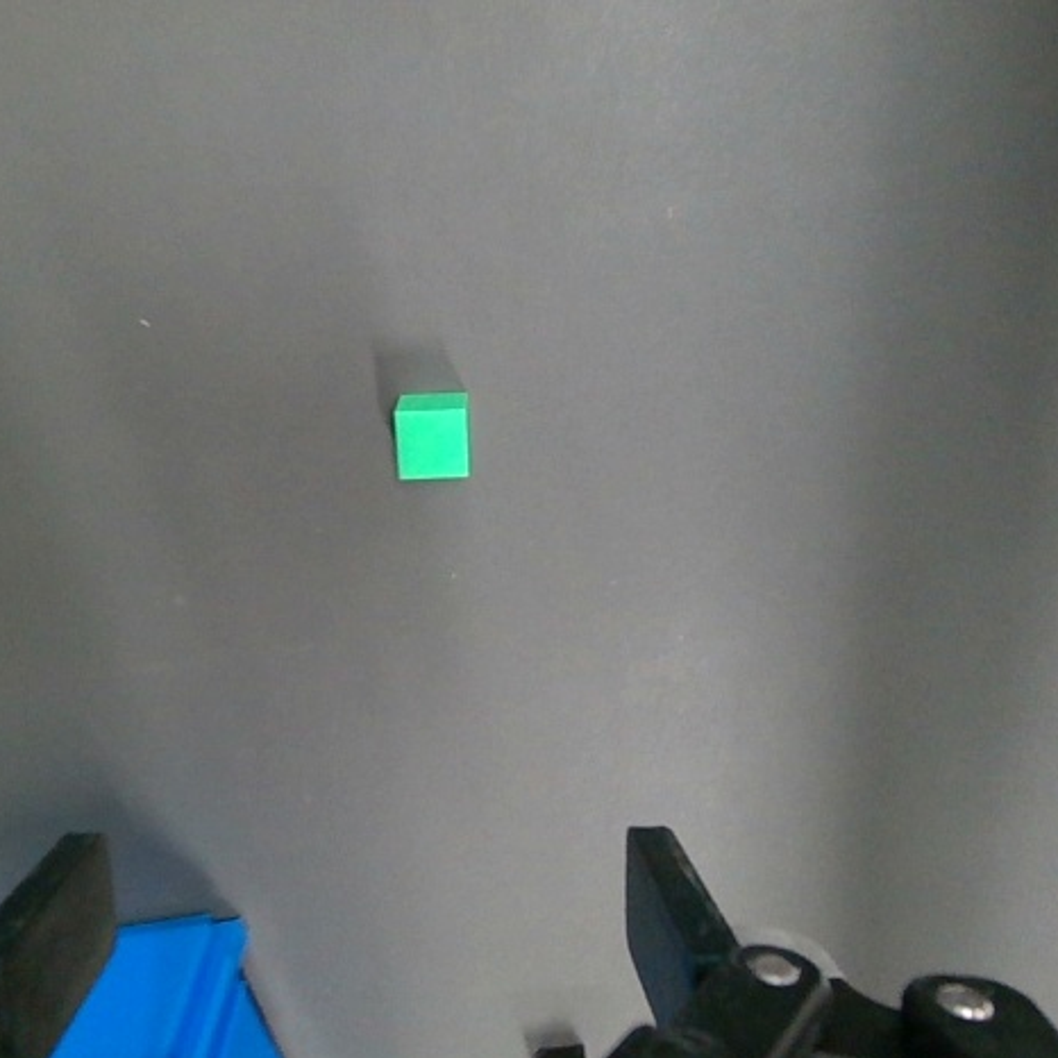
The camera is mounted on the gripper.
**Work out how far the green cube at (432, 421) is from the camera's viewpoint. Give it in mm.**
433 mm

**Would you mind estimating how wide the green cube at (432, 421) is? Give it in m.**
0.036 m

